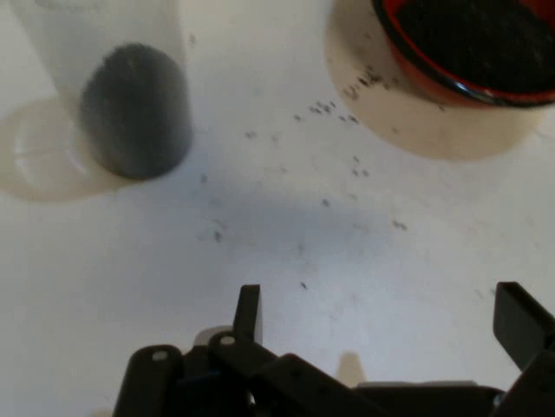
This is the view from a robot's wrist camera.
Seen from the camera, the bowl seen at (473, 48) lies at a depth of 35.5 cm.
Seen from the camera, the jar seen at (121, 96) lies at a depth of 23.8 cm.
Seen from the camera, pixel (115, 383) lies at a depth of 27.5 cm.
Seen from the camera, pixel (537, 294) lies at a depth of 31.0 cm.
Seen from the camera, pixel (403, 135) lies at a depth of 33.9 cm.
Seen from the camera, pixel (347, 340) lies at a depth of 29.2 cm.
